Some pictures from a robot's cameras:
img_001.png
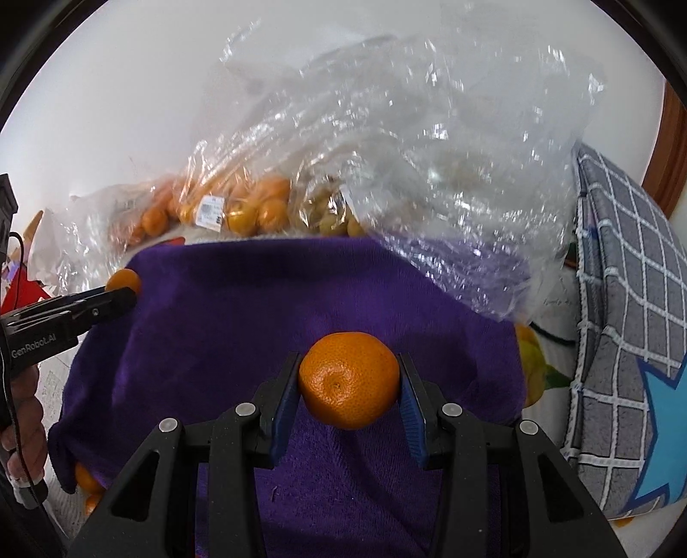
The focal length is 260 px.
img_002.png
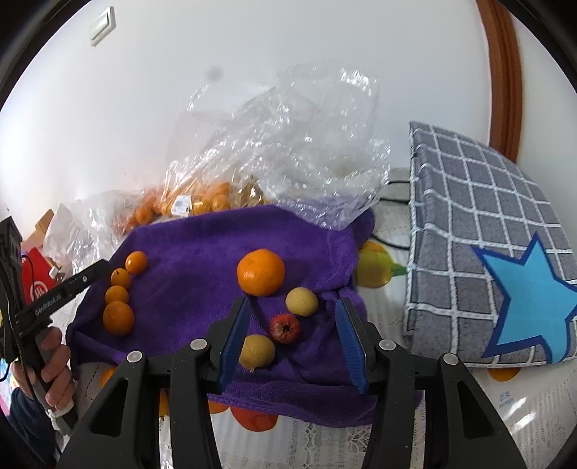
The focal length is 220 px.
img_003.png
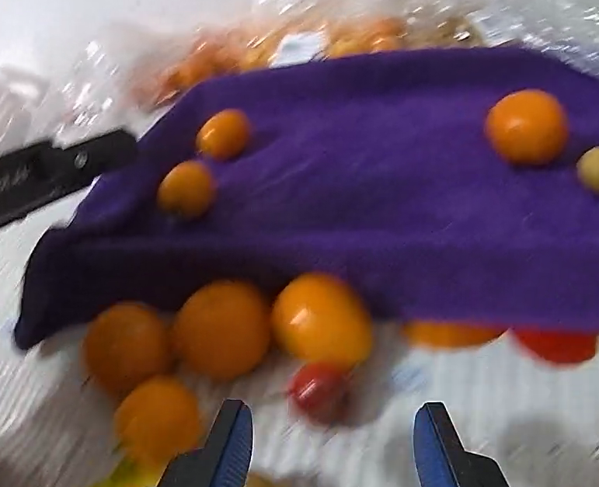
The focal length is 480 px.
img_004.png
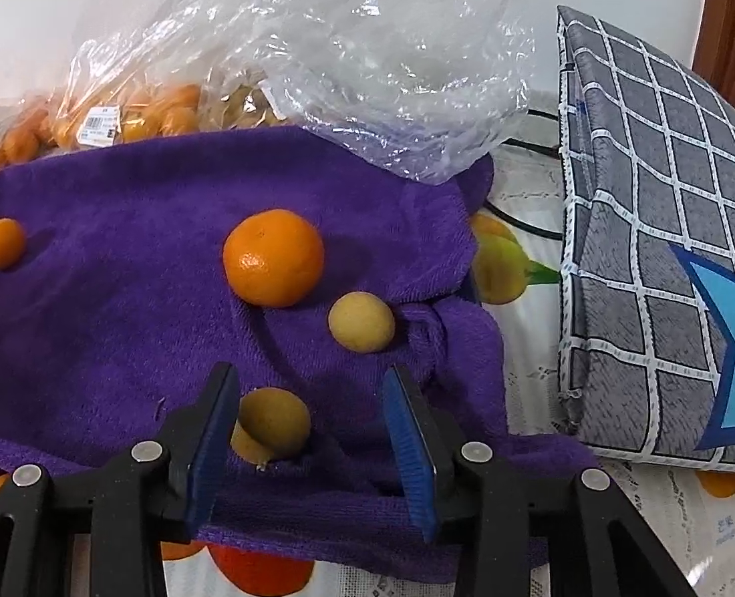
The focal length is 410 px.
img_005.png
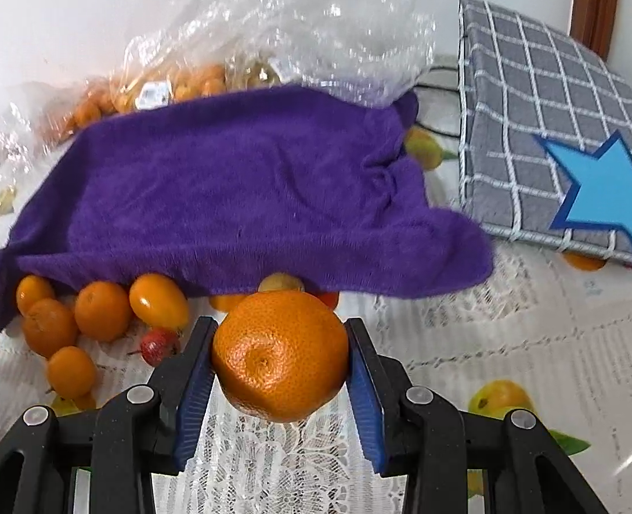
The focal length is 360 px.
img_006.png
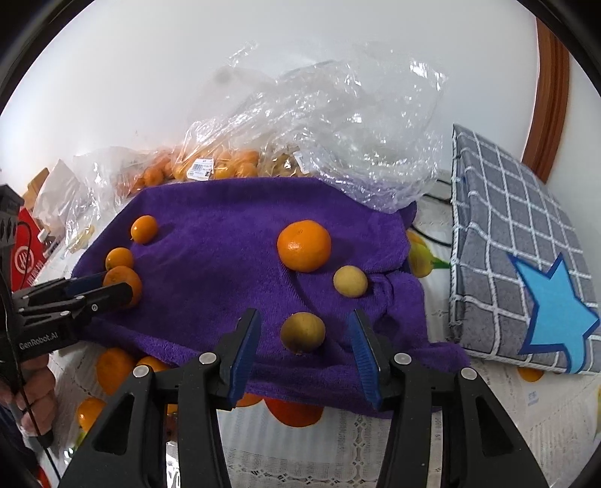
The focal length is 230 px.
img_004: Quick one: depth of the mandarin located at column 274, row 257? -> In camera coordinates, the mandarin located at column 274, row 257 has a depth of 15.7 cm.
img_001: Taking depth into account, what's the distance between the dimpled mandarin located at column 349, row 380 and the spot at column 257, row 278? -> As the crow flies, the dimpled mandarin located at column 349, row 380 to the spot at column 257, row 278 is 13.8 cm.
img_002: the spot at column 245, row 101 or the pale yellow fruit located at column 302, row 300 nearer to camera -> Of the spot at column 245, row 101 and the pale yellow fruit located at column 302, row 300, the lower depth value goes to the pale yellow fruit located at column 302, row 300.
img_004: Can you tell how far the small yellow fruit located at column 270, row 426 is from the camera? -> The picture puts the small yellow fruit located at column 270, row 426 at a depth of 12.1 cm.
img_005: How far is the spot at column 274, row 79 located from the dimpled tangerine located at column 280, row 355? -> The vector from the spot at column 274, row 79 to the dimpled tangerine located at column 280, row 355 has a length of 34.1 cm.
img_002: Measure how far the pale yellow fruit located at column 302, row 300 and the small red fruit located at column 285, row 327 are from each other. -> A straight line from the pale yellow fruit located at column 302, row 300 to the small red fruit located at column 285, row 327 would be 2.6 cm long.
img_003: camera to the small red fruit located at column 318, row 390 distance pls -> Along the camera's viewing axis, the small red fruit located at column 318, row 390 is 15.3 cm out.
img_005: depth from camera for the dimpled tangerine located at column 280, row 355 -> The dimpled tangerine located at column 280, row 355 is at a depth of 9.4 cm.
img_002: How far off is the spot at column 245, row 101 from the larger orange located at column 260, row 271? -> The distance from the larger orange located at column 260, row 271 to the spot at column 245, row 101 is 31.8 cm.
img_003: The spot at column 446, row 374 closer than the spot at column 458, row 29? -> Yes
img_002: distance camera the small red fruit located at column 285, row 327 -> The camera is separated from the small red fruit located at column 285, row 327 by 15.2 cm.
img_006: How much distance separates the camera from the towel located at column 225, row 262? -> The range from the camera to the towel located at column 225, row 262 is 20.2 cm.
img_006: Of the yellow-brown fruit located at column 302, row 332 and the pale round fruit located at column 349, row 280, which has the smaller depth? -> Looking at the yellow-brown fruit located at column 302, row 332 and the pale round fruit located at column 349, row 280, what sits nearer the lens is the yellow-brown fruit.
